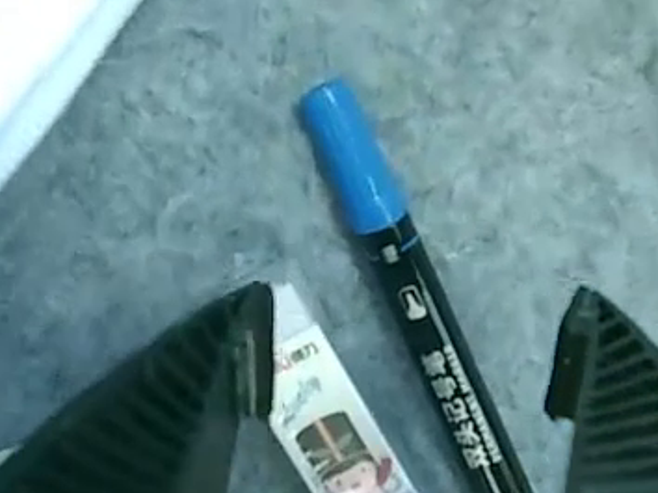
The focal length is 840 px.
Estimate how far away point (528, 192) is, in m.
0.152
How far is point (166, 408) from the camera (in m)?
0.100
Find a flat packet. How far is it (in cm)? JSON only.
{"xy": [348, 454], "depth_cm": 14.3}
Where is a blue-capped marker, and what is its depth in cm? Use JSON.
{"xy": [441, 352], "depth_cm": 14.6}
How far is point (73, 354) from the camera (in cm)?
15.4
